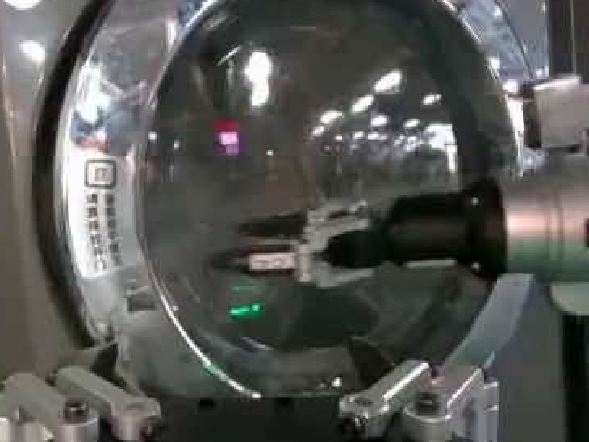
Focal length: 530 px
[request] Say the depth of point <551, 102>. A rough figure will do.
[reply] 13 in
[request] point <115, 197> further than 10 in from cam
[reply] yes
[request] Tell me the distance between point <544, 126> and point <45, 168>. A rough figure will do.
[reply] 15 in
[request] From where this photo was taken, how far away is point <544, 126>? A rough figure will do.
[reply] 13 in
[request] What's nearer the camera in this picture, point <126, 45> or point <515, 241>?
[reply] point <515, 241>
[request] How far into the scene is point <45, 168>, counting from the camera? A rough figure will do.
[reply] 17 in
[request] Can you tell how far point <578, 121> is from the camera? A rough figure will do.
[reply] 13 in
